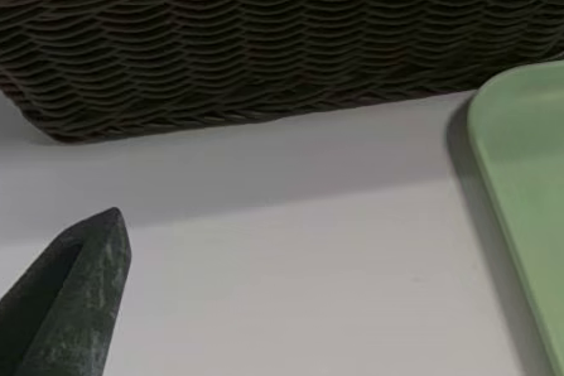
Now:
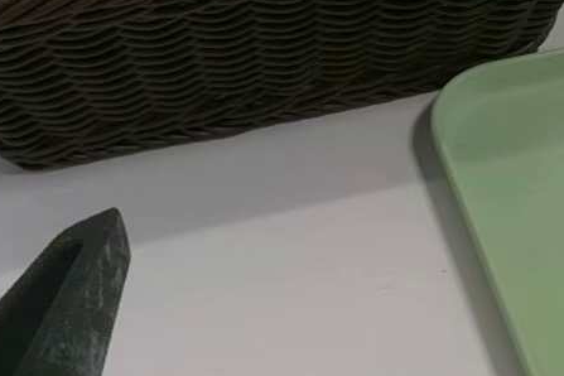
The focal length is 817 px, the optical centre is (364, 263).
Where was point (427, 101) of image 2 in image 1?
[462, 99]
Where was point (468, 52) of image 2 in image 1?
[507, 53]
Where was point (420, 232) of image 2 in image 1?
[452, 228]
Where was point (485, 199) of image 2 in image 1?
[517, 200]
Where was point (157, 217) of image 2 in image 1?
[185, 199]
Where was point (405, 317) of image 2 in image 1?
[435, 310]
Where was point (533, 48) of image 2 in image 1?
out of view
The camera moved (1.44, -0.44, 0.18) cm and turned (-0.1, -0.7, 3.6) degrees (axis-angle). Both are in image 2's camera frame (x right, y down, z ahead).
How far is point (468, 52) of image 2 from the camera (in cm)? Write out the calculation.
Same point in image 1: (507, 53)
Lens distortion: small
With the camera's turn undone = (507, 53) rotated by (0.1, 0.7, -3.6) degrees = (504, 42)
Shift in x = 504 - 468 = 36 px
Pixels from centre = 504 - 364 = 140 px
Depth = (focal length * move right - pixels from centre * move ahead) / shift = (817 * 1.44 - 140 * 0.18) / 36 = (1176.48 - 25.2) / 36 = 1151.28 / 36 = 32.0 cm
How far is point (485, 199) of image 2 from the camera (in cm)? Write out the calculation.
Same point in image 1: (517, 200)
Lens distortion: small
With the camera's turn undone = (517, 200) rotated by (0.1, 0.7, -3.6) degrees = (523, 189)
Shift in x = 523 - 485 = 38 px
Pixels from centre = 523 - 364 = 159 px
Depth = (focal length * move right - pixels from centre * move ahead) / shift = (817 * 1.44 - 159 * 0.18) / 38 = (1176.48 - 28.62) / 38 = 1147.86 / 38 = 30.2 cm
